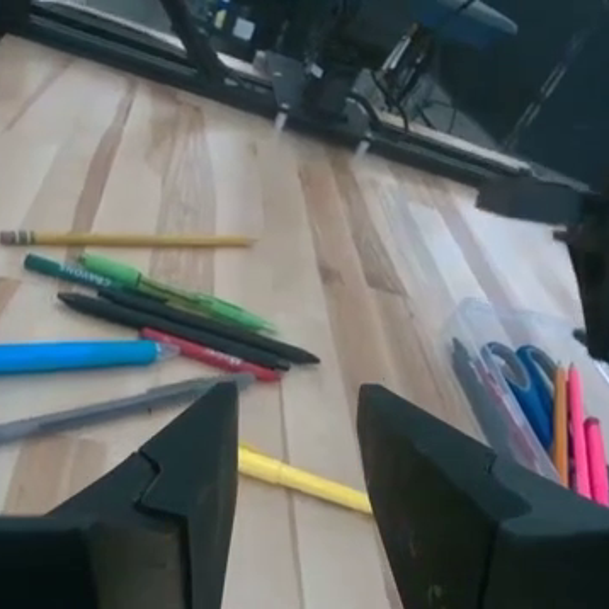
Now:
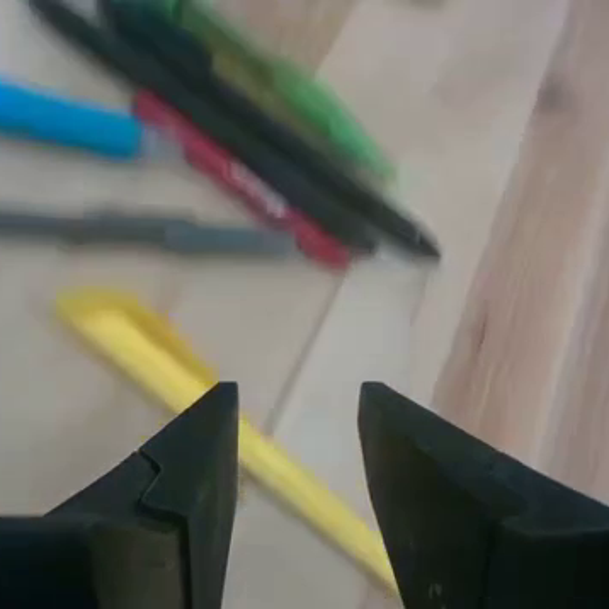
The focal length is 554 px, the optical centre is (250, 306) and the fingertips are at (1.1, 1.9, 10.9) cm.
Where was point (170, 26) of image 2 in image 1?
[137, 293]
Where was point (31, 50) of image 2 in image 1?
[74, 326]
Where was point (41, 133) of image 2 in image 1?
[110, 362]
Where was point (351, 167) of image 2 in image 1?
[256, 333]
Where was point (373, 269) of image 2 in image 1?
[292, 377]
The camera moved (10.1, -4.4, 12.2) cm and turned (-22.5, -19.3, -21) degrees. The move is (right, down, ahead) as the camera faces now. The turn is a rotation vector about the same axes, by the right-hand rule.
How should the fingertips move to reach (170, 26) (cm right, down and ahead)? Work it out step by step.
In image 1: (137, 293)
Lens distortion: small
With the camera's turn undone = (137, 293) rotated by (22.5, 19.3, 21) degrees = (379, 56)
Disparity in x = 379 - 170 = 209 px
Pixels from centre = 379 - 250 = 129 px
Depth = (focal length × move right - pixels from centre × move ahead) / disparity = (554 × 10.1 - 129 × 12.2) / 209 = (5595.4 - 1573.8) / 209 = 4021.6 / 209 = 19.2 cm
Right of the camera = (x - centre x) × depth / focal length = (170 - 250) × 19.2 / 554 = -2.8 cm
Down from the camera = (y - centre y) × depth / focal length = (26 - 306) × 19.2 / 554 = -9.7 cm
From the fingertips = (right, down, depth) - fingertips = (-2.8, -9.7, 19.2) - (1.1, 1.9, 10.9) = (-3.9, -11.6, 8.3) cm
Would closing now pinch that exact spot? no
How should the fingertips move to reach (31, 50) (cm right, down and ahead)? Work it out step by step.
In image 1: (74, 326)
Lens distortion: small
With the camera's turn undone = (74, 326) rotated by (22.5, 19.3, 21) degrees = (304, 73)
Disparity in x = 304 - 31 = 273 px
Pixels from centre = 304 - 250 = 54 px
Depth = (focal length × move right - pixels from centre × move ahead) / disparity = (554 × 10.1 - 54 × 12.2) / 273 = (5595.4 - 658.8) / 273 = 4936.6 / 273 = 18.1 cm
Right of the camera = (x - centre x) × depth / focal length = (31 - 250) × 18.1 / 554 = -7.2 cm
Down from the camera = (y - centre y) × depth / focal length = (50 - 306) × 18.1 / 554 = -8.4 cm
From the fingertips = (right, down, depth) - fingertips = (-7.2, -8.4, 18.1) - (1.1, 1.9, 10.9) = (-8.3, -10.3, 7.2) cm
Would closing now pinch that exact spot? no
